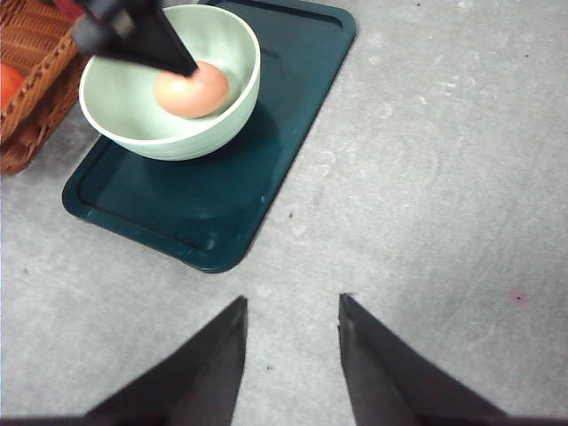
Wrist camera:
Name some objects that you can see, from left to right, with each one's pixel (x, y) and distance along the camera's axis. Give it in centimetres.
red tomato: [11, 81]; 31.6 cm
brown wicker basket: [36, 41]; 41.2 cm
light green bowl: [116, 98]; 31.9 cm
orange egg: [201, 94]; 31.2 cm
dark green tray: [205, 213]; 30.3 cm

